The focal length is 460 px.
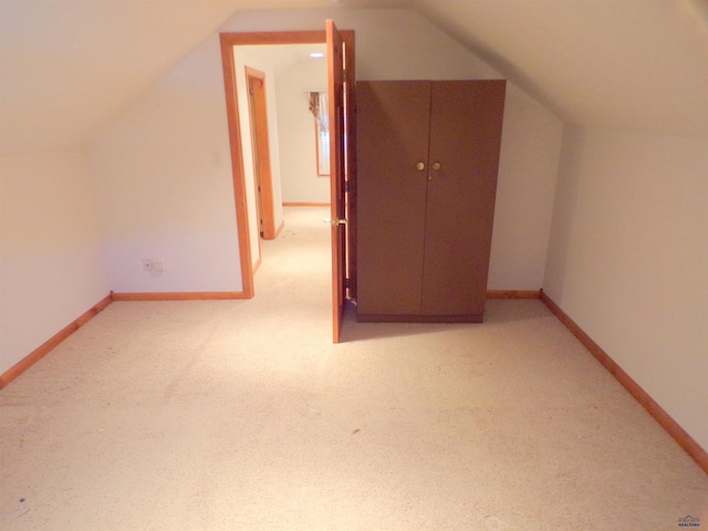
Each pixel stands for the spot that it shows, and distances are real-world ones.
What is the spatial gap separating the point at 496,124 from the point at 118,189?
9.22ft

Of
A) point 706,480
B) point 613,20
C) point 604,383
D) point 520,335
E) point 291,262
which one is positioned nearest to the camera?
point 613,20

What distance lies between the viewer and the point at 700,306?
2.00 m

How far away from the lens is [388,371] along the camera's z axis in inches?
108

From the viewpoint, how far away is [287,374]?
8.87ft

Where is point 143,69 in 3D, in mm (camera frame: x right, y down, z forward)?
(-1356, -1263, 2947)

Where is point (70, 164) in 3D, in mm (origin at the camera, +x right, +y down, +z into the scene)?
(-2014, -718, 3252)

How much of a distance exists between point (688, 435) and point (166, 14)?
3341 mm

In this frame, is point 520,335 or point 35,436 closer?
point 35,436

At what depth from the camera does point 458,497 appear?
1.83m

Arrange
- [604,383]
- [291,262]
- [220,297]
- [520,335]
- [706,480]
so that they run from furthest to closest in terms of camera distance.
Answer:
[291,262] > [220,297] > [520,335] > [604,383] > [706,480]

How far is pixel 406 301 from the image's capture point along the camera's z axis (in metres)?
3.31

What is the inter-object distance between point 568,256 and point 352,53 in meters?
2.12

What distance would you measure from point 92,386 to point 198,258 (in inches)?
53.9

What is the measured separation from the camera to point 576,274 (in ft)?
10.4

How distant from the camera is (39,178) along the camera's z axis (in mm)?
2912

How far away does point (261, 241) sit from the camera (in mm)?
5602

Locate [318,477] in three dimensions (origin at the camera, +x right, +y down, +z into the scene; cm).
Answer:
(-15, 90, 194)

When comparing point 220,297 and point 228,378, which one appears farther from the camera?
point 220,297

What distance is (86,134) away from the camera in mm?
3271

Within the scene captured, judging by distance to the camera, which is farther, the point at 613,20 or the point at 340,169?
the point at 340,169

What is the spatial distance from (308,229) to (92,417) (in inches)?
162

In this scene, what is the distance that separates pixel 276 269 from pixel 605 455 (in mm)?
3270
